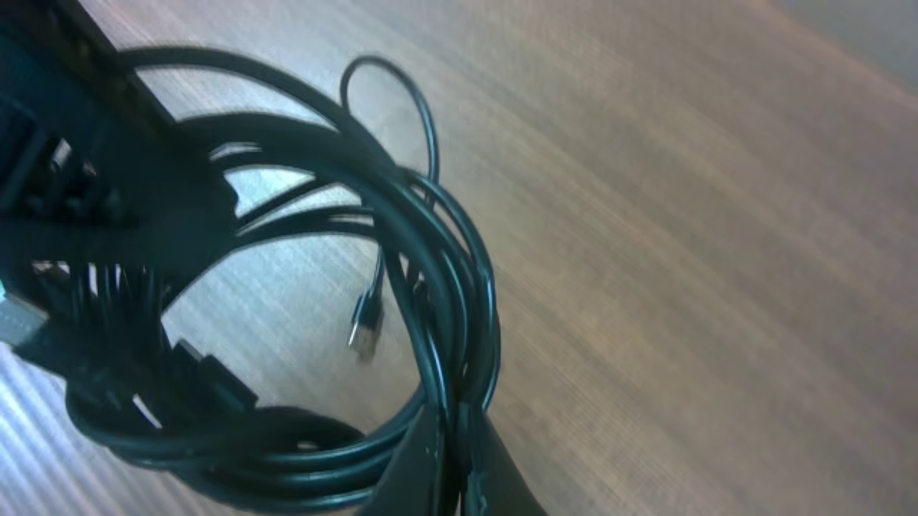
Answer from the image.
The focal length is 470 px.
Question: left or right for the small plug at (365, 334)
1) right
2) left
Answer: 2

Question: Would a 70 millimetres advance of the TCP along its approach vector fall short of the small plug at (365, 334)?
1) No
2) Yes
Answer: 2

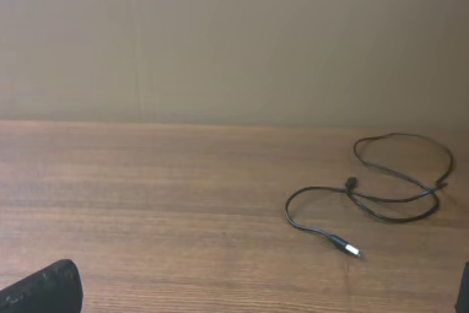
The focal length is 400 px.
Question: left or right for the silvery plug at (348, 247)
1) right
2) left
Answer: 1

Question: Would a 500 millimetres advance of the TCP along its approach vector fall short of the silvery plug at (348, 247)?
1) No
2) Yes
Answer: 1

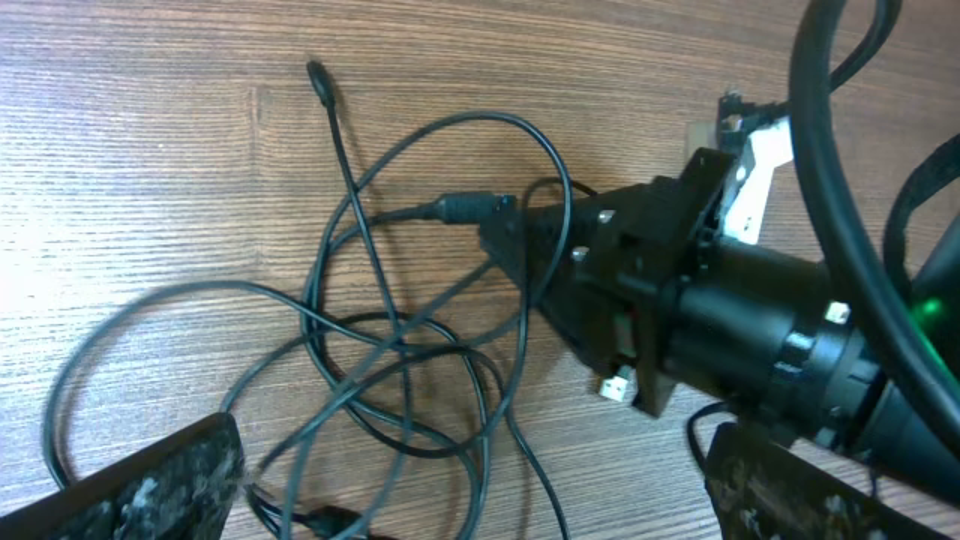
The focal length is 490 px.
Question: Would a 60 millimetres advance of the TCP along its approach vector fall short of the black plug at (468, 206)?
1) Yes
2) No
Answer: 1

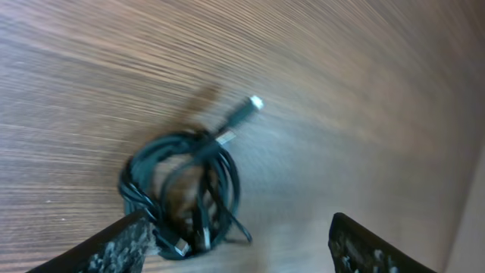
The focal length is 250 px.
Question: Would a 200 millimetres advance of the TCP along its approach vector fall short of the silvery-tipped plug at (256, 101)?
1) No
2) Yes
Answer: 1

